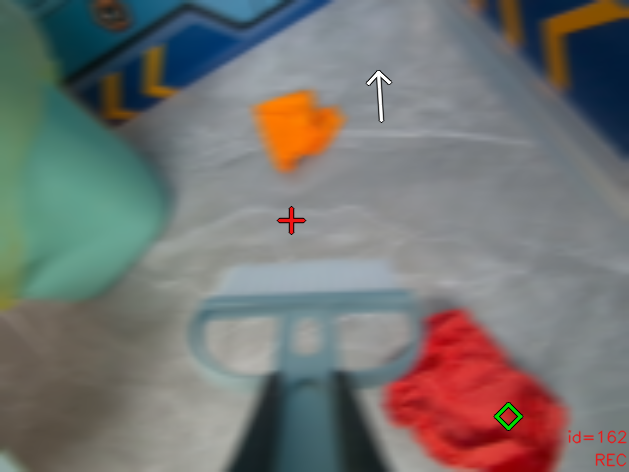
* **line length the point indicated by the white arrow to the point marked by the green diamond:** 353 millimeters
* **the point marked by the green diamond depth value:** 207 millimeters
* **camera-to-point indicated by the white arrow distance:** 350 millimeters
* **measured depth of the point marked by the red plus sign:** 320 millimeters
